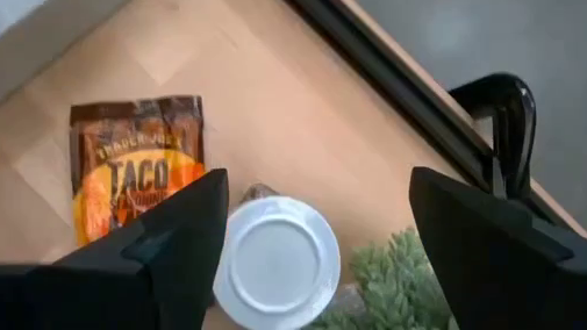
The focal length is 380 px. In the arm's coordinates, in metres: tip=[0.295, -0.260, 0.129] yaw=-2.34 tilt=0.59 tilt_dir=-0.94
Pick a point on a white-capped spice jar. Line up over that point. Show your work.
White-capped spice jar: at (276, 253)
Going straight down, the gripper lands at: (278, 195)
Error right in the image ≈ -0.010 m
Error up in the image ≈ -0.022 m
Image right, in the arm's axes = (cos(yaw), sin(yaw)) = (cos(-2.34), sin(-2.34)) = (-0.696, -0.718)
Image up, in the arm's axes = (-sin(yaw), cos(yaw)) = (0.718, -0.696)
Move = error right × image right + error up × image up = -0.010 × (-0.696, -0.718) + (-0.022) × (0.718, -0.696) = (-0.009, 0.022) m
New position = tip + move = (0.295, -0.260) + (-0.009, 0.022) = (0.286, -0.238) m
Distance to move = √((-0.009)² + 0.022²) = 0.024 m
Lined up to begin with (within 0.02 m)? 0.024 ≥ 0.02, so no
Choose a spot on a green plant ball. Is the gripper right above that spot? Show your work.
Green plant ball: at (389, 284)
Going straight down, the gripper lands at: (278, 195)
Error right in the image ≈ 0.039 m
Error up in the image ≈ -0.037 m
Image right, in the arm's axes = (cos(yaw), sin(yaw)) = (cos(-2.34), sin(-2.34)) = (-0.696, -0.718)
Image up, in the arm's axes = (-sin(yaw), cos(yaw)) = (0.718, -0.696)
Move = error right × image right + error up × image up = 0.039 × (-0.696, -0.718) + (-0.037) × (0.718, -0.696) = (-0.054, -0.002) m
New position = tip + move = (0.295, -0.260) + (-0.054, -0.002) = (0.241, -0.262) m
Distance to move = √((-0.054)² + (-0.002)²) = 0.054 m
Lined up (within 0.02 m)? 0.054 ≥ 0.02, so no
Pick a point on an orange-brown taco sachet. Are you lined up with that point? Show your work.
Orange-brown taco sachet: at (136, 173)
Going straight down, the gripper lands at: (278, 195)
Error right in the image ≈ -0.085 m
Error up in the image ≈ 0.012 m
Image right, in the arm's axes = (cos(yaw), sin(yaw)) = (cos(-2.34), sin(-2.34)) = (-0.696, -0.718)
Image up, in the arm's axes = (-sin(yaw), cos(yaw)) = (0.718, -0.696)
Move = error right × image right + error up × image up = -0.085 × (-0.696, -0.718) + 0.012 × (0.718, -0.696) = (0.068, 0.053) m
New position = tip + move = (0.295, -0.260) + (0.068, 0.053) = (0.363, -0.207) m
Distance to move = √(0.068² + 0.053²) = 0.086 m
Lined up (within 0.02 m)? 0.086 ≥ 0.02, so no
